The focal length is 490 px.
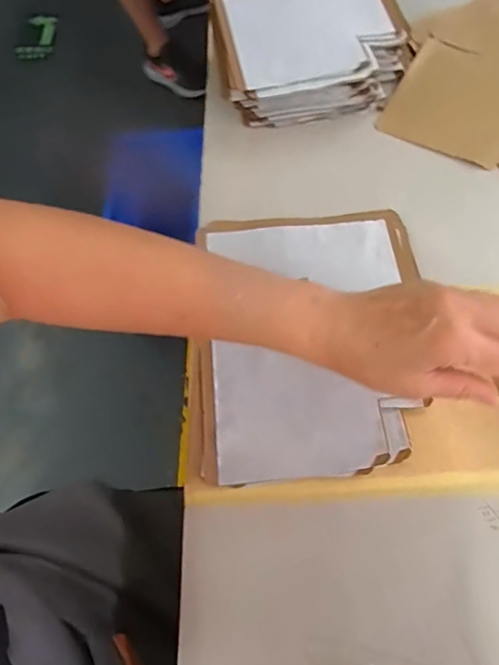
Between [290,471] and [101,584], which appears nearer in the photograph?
[290,471]

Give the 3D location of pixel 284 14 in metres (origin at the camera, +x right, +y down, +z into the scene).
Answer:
(0.043, -0.354, 0.550)

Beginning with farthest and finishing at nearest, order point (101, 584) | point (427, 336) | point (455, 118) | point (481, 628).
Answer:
point (455, 118)
point (101, 584)
point (481, 628)
point (427, 336)

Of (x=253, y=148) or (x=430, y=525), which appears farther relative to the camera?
(x=253, y=148)

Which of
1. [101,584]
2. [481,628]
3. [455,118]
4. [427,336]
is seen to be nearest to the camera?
[427,336]

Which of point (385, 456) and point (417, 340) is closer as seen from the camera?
point (417, 340)

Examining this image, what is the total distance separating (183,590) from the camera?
1.128 feet

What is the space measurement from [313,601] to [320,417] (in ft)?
0.42

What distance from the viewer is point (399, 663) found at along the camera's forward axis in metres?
0.30

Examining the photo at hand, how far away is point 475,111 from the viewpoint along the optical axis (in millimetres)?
515

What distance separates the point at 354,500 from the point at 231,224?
0.912 feet

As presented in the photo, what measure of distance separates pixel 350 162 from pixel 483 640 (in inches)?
18.30

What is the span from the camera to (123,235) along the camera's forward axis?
305 millimetres

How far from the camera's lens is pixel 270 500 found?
1.179 ft

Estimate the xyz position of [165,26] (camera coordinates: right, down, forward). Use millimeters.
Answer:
(-278, -1054, 1752)

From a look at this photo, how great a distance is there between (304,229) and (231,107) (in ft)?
0.56

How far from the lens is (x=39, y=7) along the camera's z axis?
1.72 meters

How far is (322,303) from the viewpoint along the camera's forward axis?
30.1cm

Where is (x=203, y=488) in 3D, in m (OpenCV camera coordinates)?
(-0.032, 0.117, 0.369)

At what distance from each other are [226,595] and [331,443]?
0.13m

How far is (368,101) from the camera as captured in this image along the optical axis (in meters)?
0.53

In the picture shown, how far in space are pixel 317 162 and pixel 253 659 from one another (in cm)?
48.0

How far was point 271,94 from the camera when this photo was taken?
50.5 cm
